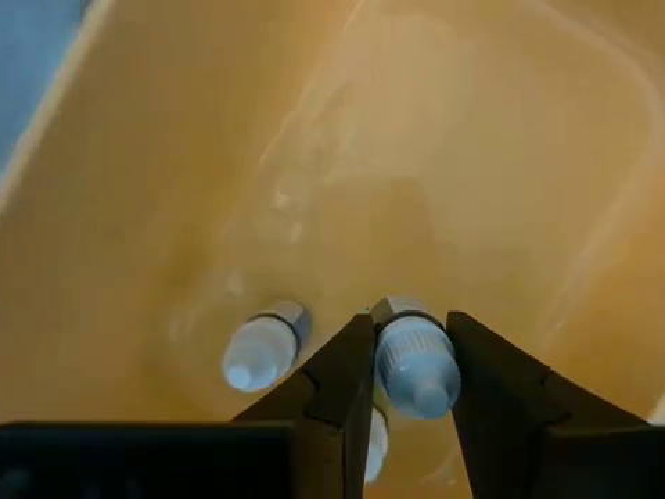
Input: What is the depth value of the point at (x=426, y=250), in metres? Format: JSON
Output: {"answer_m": 0.153}
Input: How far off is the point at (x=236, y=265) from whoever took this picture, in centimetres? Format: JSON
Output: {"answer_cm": 15.7}
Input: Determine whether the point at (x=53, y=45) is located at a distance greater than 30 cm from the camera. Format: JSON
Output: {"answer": false}
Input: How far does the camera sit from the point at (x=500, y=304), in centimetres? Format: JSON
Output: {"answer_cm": 15.2}
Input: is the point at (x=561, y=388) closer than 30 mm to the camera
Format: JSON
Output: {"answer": false}
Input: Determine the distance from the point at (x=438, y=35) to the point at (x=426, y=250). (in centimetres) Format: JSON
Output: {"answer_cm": 7.2}
